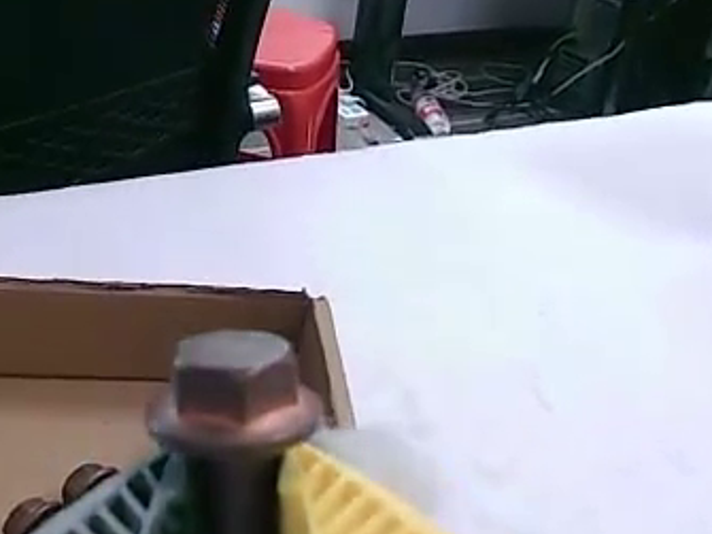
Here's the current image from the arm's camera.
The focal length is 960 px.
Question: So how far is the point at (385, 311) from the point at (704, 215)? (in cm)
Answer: About 20.5 cm

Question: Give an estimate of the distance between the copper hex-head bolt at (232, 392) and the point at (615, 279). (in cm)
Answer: About 37.3 cm

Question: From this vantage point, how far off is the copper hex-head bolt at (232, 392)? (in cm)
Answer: About 10.4 cm

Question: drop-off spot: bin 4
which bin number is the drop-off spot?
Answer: bin 4

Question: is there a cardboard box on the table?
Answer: yes, on the left side

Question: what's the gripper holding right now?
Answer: it's holding a hex-head bolt with a flange, head up.

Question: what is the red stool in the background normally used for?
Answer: sitting on

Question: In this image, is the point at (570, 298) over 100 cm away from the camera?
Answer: No

